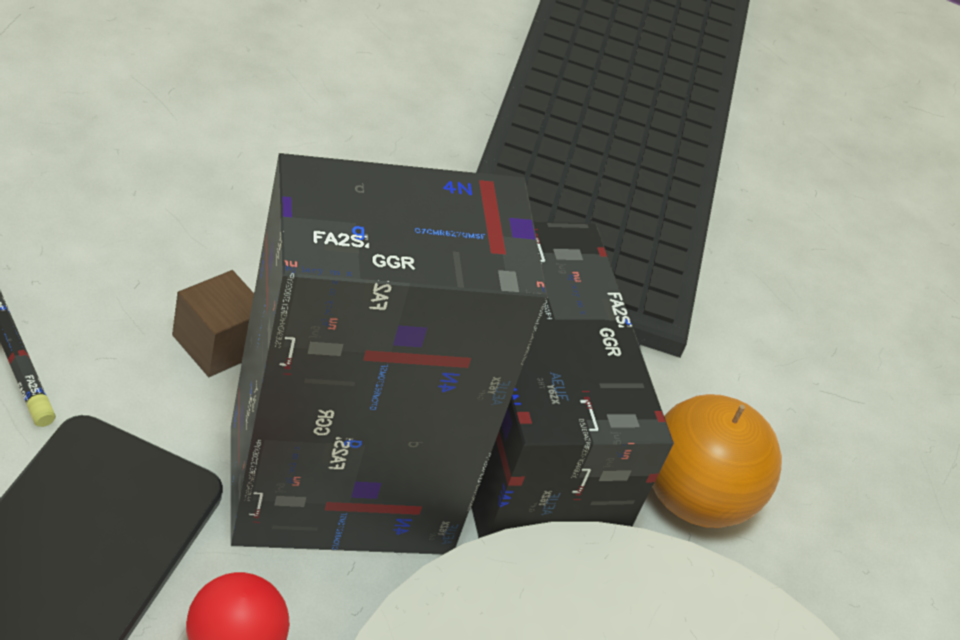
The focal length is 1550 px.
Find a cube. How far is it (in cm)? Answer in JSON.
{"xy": [214, 321], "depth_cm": 69.2}
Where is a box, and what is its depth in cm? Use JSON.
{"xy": [379, 353], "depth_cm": 56.9}
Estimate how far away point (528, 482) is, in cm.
64.2
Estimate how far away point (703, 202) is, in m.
0.858
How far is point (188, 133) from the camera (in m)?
0.821
